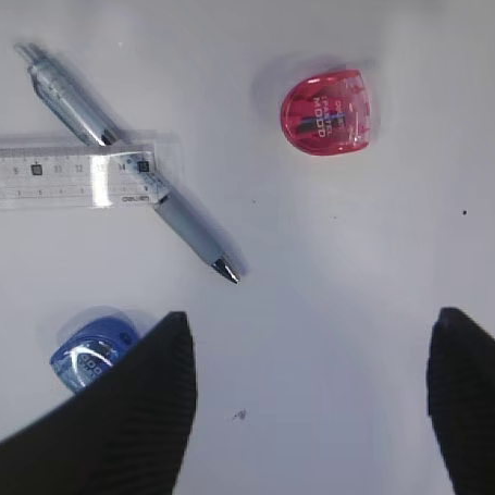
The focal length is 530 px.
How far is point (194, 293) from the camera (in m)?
0.278
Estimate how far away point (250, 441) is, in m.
0.300
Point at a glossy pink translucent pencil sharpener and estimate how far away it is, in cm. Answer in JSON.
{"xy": [324, 116], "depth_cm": 23.9}
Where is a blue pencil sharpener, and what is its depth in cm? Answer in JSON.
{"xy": [101, 343], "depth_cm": 26.6}
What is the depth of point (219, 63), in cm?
25.2
